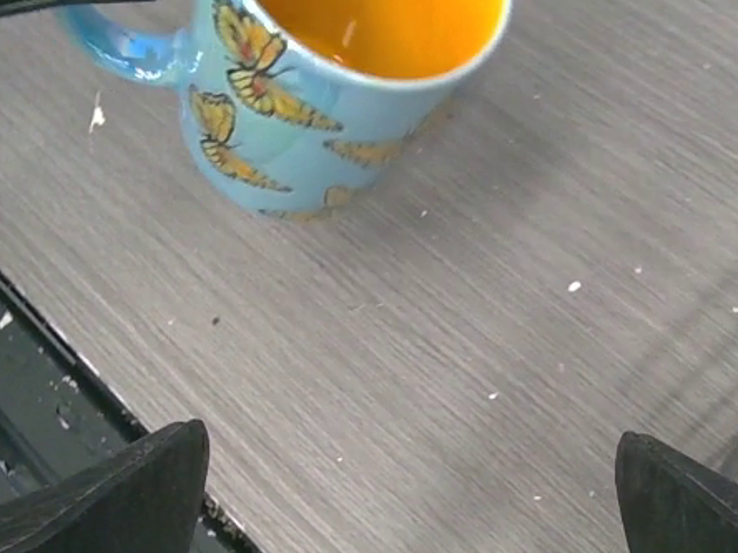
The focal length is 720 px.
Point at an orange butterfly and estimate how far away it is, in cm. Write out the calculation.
Position in the image: (211, 105)
Edge pixels: (190, 86), (257, 187)
Size in pixels = sqrt((257 - 190)**2 + (187 - 86)**2) = 121 px
True size ~ 3.8 cm
Distance = focal length * true size / size in pixels = 720 * 3.8 / 121 = 22.6 cm
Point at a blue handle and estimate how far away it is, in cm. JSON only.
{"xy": [143, 55], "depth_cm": 23.6}
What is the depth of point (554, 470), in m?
0.32
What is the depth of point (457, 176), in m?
0.35
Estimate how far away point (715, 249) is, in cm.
31.8
